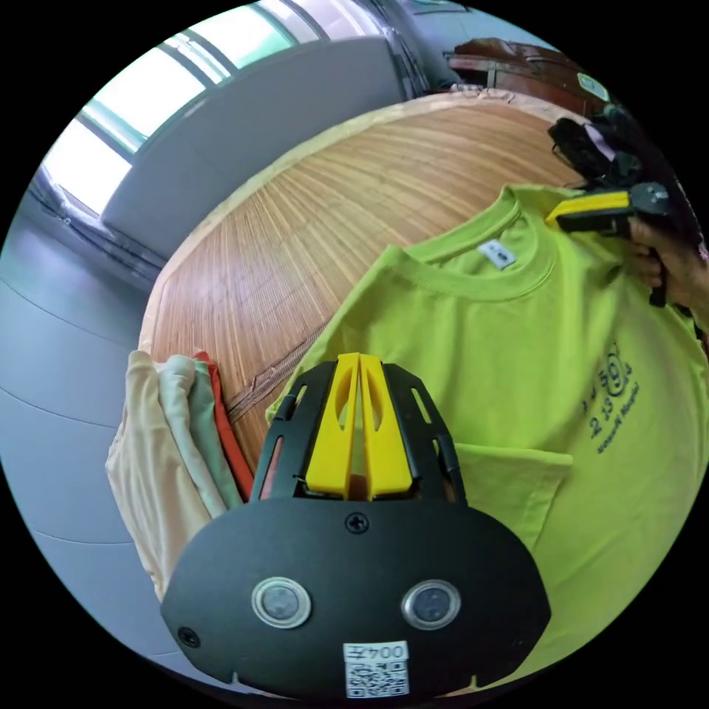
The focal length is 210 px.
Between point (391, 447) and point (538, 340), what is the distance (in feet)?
0.516

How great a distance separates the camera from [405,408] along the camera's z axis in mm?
86

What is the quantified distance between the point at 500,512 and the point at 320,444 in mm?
155

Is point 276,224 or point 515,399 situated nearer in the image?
point 515,399

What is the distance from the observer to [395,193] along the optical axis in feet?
0.796

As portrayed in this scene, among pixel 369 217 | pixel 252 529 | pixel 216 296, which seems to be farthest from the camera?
pixel 216 296

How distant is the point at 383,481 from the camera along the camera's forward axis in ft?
0.202

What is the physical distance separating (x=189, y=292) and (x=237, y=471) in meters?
0.456

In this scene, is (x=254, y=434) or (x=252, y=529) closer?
(x=252, y=529)

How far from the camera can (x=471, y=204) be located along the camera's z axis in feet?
0.639

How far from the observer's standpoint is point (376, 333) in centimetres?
18.2

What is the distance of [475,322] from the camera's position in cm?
15.4

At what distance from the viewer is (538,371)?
5.02 inches

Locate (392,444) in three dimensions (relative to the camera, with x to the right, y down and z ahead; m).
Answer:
(0.013, 0.031, 0.073)

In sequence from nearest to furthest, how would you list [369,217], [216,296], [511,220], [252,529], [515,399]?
[252,529]
[515,399]
[511,220]
[369,217]
[216,296]

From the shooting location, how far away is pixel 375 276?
18.1 centimetres

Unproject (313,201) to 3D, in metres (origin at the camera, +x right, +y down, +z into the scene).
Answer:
(-0.081, -0.286, 0.309)

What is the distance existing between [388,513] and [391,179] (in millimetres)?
393

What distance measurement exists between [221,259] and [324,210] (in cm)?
26.5

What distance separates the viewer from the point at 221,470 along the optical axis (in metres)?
0.170

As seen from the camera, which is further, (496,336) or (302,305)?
(302,305)

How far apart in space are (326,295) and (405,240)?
0.109 m

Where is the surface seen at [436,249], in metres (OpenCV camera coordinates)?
(0.081, -0.114, 0.190)
